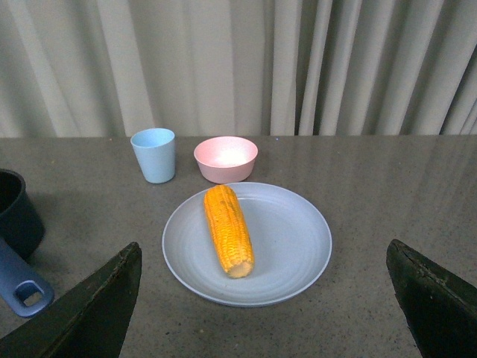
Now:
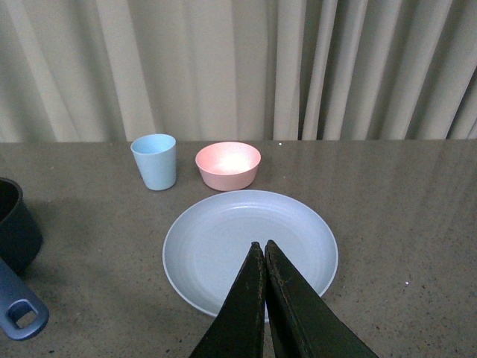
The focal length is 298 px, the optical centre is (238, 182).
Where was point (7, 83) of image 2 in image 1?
[7, 78]
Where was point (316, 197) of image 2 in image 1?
[311, 189]
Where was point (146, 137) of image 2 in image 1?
[145, 131]
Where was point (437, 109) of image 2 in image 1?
[430, 105]
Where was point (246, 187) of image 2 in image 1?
[243, 180]
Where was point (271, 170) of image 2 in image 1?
[268, 164]
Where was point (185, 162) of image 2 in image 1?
[183, 156]
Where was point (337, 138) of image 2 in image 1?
[333, 132]
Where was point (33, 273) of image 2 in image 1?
[36, 261]
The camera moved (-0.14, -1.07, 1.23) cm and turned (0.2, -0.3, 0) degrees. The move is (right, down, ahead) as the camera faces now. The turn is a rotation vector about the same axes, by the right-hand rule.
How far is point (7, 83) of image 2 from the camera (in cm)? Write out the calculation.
Same point in image 1: (7, 78)
Lens distortion: small
Corrected for the turn = (7, 78) rotated by (-0.2, 0.3, 0) degrees = (10, 80)
Parallax in x = 10 - 7 = 3 px, too small to triangulate
Depth ~ 64.8 cm
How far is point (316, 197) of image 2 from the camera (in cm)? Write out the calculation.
Same point in image 1: (311, 189)
Lens distortion: small
Corrected for the turn = (311, 189) rotated by (-0.2, 0.3, 0) degrees = (313, 190)
Parallax in y = 190 - 197 = -7 px, too small to triangulate
Depth ~ 50.8 cm
